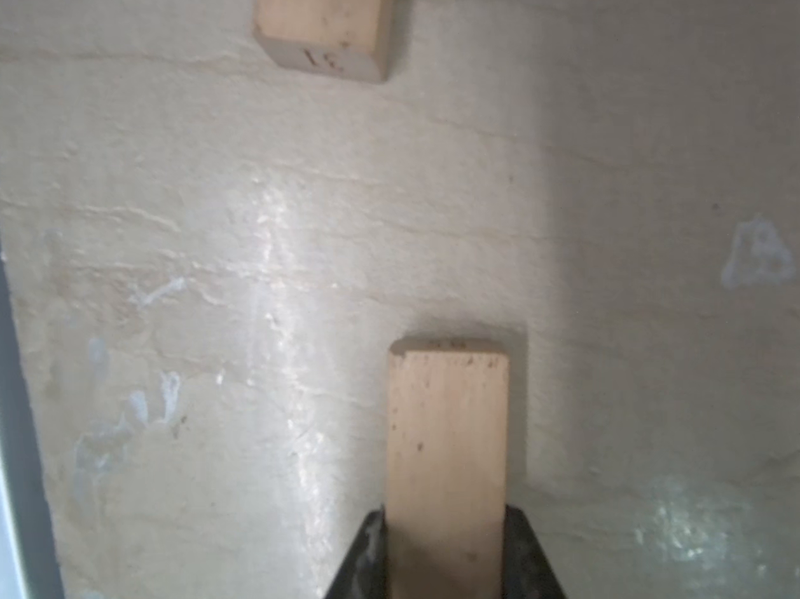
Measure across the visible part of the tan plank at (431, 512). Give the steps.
Actual size ≈ 2.3 cm
Edge pixels: (385, 511), (503, 515)
Size in the image = √((503 − 385)² + (515 − 511)²) = 118 px
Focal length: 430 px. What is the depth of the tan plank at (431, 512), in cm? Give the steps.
Depth = focal length × actual size / size in the image = 430 × 2.3 / 118 = 8.4 cm
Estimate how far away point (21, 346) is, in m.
0.102
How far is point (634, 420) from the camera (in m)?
0.103
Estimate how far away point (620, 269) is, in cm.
10.1
